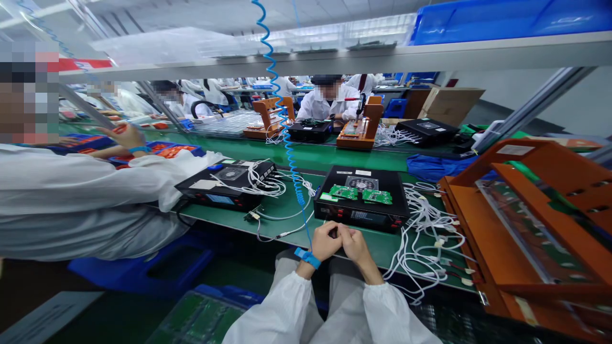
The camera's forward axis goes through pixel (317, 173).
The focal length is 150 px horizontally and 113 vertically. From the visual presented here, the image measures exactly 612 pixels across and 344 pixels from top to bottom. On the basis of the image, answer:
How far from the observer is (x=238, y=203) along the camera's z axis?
1.531 ft

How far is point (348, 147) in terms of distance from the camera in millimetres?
880

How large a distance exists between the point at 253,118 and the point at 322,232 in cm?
138.8

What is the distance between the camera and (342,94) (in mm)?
1068

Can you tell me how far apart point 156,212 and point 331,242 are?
817 mm

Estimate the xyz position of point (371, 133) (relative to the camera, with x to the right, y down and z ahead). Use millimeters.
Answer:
(294, -287, 806)

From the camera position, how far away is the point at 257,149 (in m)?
1.167

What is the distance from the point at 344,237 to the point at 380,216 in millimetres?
123

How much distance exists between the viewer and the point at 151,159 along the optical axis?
1.850 feet

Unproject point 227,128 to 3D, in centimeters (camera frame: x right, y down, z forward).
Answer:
(-64.1, -43.1, 105.5)

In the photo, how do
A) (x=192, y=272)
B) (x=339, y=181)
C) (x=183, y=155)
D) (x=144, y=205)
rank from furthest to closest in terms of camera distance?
(x=192, y=272), (x=183, y=155), (x=144, y=205), (x=339, y=181)

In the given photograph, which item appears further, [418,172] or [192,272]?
[192,272]

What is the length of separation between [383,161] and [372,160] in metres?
0.074

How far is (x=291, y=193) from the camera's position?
0.595 m

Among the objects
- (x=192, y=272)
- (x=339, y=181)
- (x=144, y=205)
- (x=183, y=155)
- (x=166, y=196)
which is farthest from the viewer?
(x=192, y=272)

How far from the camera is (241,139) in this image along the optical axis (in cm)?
106.4

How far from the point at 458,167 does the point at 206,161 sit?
1.163m

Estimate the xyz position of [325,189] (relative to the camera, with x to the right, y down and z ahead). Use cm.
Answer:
(2.5, 6.0, 43.4)

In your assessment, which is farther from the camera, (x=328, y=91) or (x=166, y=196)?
(x=328, y=91)

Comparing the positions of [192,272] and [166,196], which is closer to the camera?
[166,196]

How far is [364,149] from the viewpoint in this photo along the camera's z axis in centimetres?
86.9

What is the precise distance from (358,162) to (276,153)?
0.644 metres

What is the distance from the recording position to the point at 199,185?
0.485 metres
